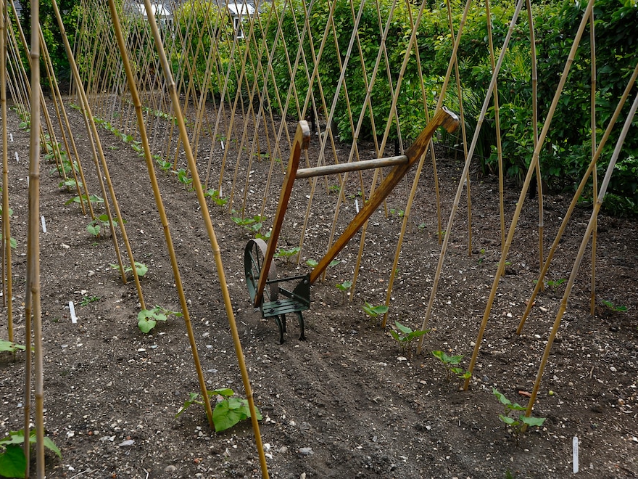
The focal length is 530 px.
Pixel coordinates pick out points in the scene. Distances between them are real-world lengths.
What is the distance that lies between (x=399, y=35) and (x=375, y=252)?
2673 mm

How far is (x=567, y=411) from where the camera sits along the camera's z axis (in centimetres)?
203

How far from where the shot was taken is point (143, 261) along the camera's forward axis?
3413 mm

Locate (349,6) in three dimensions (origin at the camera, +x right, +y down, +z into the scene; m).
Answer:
(0.30, -2.34, 5.36)

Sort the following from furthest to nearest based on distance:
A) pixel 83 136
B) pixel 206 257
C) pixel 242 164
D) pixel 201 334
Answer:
1. pixel 83 136
2. pixel 242 164
3. pixel 206 257
4. pixel 201 334

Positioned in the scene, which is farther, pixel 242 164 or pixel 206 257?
pixel 242 164

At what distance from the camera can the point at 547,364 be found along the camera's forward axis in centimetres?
230

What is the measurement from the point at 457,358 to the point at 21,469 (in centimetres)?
160

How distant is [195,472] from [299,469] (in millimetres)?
350

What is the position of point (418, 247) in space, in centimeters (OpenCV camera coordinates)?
(66, 5, 352)

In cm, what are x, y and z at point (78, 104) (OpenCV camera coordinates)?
(-435, -243, 952)

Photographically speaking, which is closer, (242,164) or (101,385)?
(101,385)

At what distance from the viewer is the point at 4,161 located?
2.16 m

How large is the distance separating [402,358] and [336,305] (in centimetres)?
59

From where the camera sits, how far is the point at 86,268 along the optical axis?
3260 mm

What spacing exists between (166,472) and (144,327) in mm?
884

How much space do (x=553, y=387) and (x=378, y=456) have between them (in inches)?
32.3

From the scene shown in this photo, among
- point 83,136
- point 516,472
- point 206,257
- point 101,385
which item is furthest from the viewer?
point 83,136

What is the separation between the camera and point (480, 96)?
4.31 m

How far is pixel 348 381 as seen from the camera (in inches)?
88.0

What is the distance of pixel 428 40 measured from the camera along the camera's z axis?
453 centimetres

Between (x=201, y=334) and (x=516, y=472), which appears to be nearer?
(x=516, y=472)

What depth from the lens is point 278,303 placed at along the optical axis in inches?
97.3
